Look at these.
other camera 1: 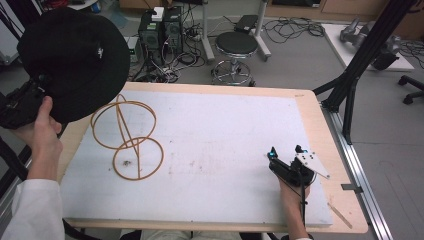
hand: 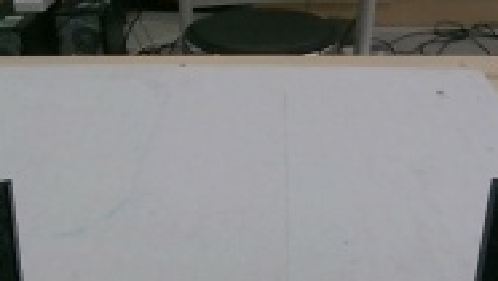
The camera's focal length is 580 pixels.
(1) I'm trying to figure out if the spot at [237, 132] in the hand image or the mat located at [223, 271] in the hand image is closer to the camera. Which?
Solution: mat located at [223, 271] in the hand image
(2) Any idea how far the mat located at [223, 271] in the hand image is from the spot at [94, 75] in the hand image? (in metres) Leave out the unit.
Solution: 0.248
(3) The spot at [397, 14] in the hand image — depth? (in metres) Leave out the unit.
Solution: 2.739
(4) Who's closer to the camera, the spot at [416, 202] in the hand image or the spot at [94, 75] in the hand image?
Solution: spot at [416, 202] in the hand image
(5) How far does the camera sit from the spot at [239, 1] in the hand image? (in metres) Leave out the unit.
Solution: 1.800
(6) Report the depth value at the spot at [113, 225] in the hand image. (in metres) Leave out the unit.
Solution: 0.266
